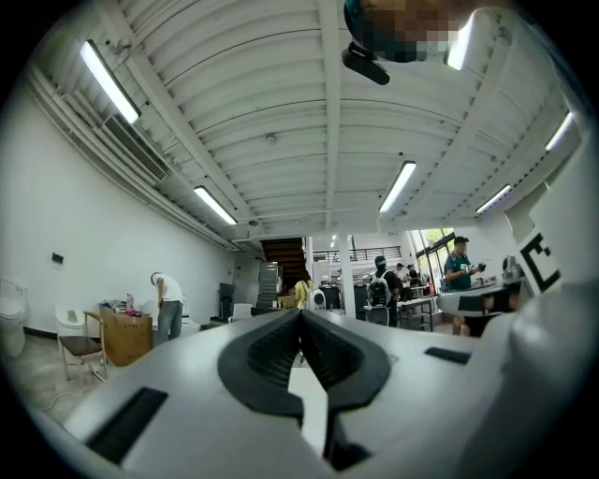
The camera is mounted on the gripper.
which farther the point at <224, 173> vs the point at <197, 263> - the point at <197, 263>
camera distance difference the point at <288, 207> vs the point at <349, 181> - 0.76 m
depth reading for the point at <331, 194> - 2.36 m
the point at <200, 125> distance from lens - 1.25 m
the point at <413, 310> distance to camera - 2.69 m
